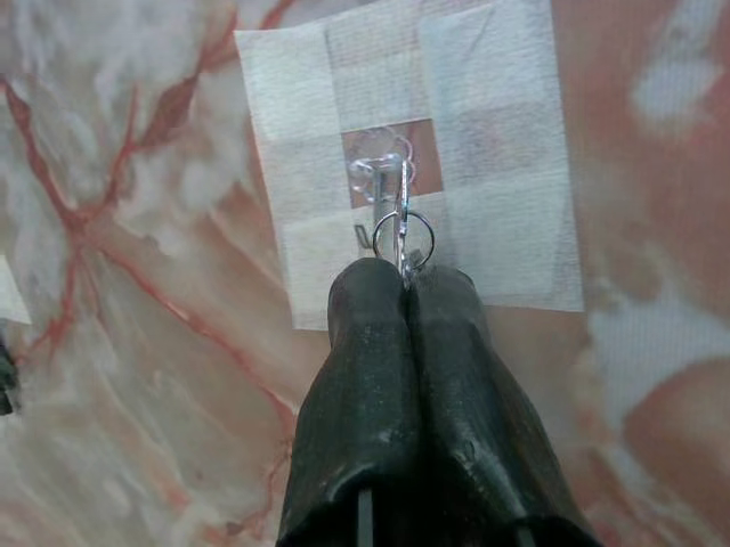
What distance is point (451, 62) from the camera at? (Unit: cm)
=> 12.2
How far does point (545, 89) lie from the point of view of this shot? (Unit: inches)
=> 4.5
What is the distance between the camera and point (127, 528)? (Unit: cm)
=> 29.4
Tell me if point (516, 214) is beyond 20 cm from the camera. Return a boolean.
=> false
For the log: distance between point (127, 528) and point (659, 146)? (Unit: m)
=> 0.350
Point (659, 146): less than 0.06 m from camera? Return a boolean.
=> false
